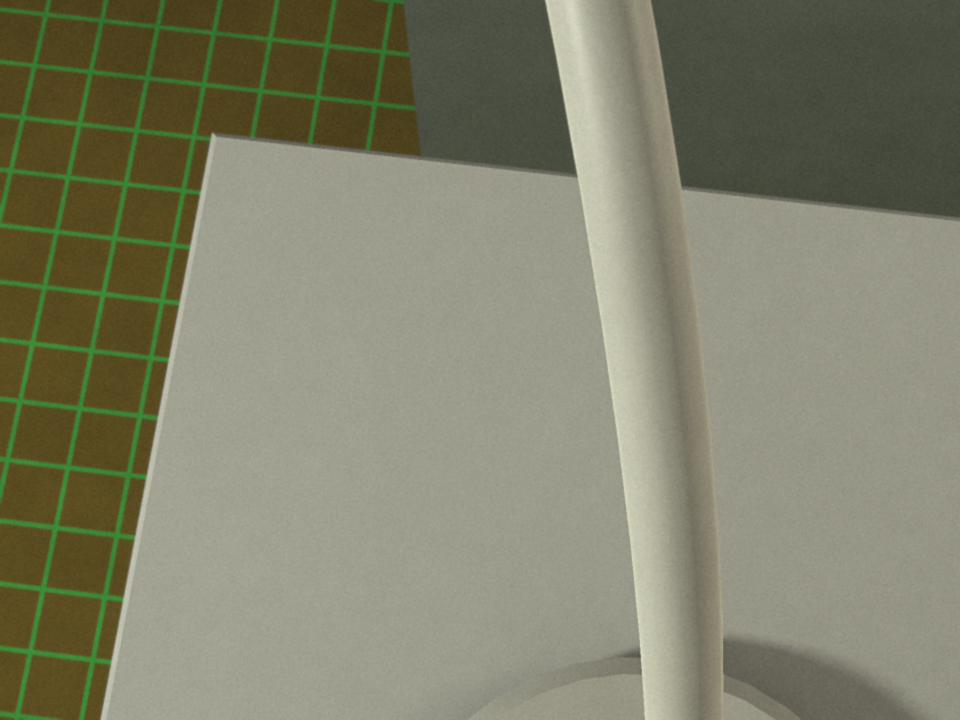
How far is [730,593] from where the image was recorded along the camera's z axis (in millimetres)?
479

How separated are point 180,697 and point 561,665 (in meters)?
0.102

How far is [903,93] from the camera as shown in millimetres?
1072

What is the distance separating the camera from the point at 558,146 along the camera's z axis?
121.0 centimetres

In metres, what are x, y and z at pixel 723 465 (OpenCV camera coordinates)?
(0.067, 0.029, 0.489)

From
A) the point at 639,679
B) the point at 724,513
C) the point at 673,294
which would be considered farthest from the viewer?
the point at 724,513

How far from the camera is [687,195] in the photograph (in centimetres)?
51.3

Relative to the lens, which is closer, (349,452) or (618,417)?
(618,417)

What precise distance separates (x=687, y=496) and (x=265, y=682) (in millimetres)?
276

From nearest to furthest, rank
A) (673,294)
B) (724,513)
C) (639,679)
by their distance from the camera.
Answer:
(673,294) → (639,679) → (724,513)

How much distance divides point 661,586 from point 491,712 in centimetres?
23.4

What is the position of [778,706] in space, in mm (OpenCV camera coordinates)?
(77, 89, 456)

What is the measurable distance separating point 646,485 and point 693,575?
17 millimetres

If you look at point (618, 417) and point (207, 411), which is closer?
point (618, 417)

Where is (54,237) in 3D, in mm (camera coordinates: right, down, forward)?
(-336, -97, 1403)

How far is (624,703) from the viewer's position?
0.453 meters

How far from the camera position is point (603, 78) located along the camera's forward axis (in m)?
0.195

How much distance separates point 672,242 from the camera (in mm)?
203

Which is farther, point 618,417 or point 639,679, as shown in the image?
point 639,679

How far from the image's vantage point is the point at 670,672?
0.796ft

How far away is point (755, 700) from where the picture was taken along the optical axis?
0.454 metres
